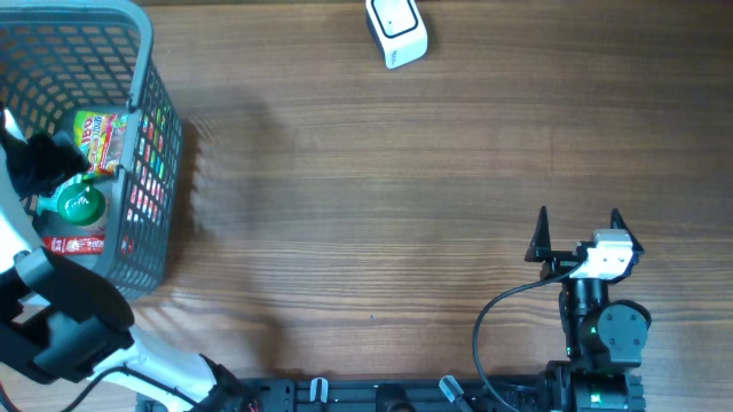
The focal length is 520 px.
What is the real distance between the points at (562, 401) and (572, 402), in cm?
1.2
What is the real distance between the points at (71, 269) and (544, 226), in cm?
56.6
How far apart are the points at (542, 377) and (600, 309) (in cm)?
16.4
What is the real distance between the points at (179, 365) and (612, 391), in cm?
52.1
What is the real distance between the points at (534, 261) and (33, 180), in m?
0.67
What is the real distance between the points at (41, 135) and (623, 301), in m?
0.76
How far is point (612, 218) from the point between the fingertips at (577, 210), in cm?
4.8
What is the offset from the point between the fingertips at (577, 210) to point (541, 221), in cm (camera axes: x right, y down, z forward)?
-5.9, 1.6, -2.0
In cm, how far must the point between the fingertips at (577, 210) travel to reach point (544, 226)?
6.6
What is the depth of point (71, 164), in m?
0.71
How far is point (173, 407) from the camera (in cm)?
64.5
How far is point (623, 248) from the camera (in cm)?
70.1
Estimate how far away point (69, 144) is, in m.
0.72
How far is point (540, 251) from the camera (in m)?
0.69
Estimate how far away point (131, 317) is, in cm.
50.9
